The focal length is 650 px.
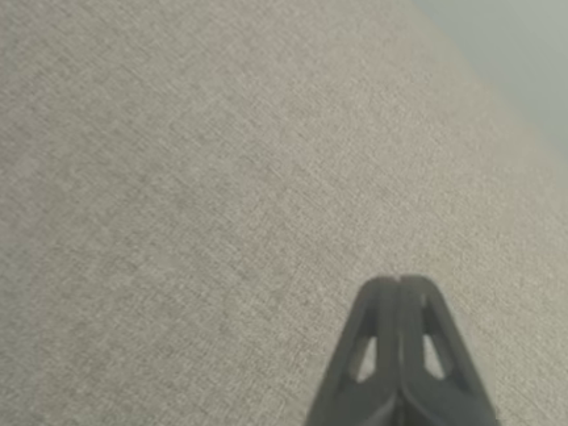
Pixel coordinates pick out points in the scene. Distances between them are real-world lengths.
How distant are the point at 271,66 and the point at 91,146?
9.7 cm

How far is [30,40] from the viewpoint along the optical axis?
0.693 feet

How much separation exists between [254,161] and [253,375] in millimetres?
79

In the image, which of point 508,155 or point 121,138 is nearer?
point 121,138

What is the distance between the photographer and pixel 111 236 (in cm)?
19.3

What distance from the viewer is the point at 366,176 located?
27.3cm

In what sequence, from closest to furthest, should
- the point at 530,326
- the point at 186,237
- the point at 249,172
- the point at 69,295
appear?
the point at 69,295 → the point at 186,237 → the point at 249,172 → the point at 530,326

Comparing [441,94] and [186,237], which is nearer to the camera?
[186,237]

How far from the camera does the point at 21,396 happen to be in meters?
0.16

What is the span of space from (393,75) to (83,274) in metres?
0.21

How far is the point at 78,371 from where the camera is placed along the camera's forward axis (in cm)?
17.2

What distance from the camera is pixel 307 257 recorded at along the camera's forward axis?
22.8cm

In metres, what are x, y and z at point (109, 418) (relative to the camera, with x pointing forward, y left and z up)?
(0.171, 0.043, -0.051)

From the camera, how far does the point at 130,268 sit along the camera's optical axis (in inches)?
7.53

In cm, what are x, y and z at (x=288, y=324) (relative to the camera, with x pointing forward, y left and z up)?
(21.1, -0.1, -3.6)

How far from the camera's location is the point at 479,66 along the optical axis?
2.390ft

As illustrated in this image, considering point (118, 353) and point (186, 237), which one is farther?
point (186, 237)

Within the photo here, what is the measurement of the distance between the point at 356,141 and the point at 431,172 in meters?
0.05

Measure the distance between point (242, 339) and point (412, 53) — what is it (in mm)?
237

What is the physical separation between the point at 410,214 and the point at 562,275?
117 mm

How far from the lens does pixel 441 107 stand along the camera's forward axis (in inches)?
14.11

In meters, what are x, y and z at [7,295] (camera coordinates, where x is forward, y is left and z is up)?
(0.172, 0.067, -0.020)

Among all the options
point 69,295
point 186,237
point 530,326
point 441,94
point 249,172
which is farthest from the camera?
point 441,94
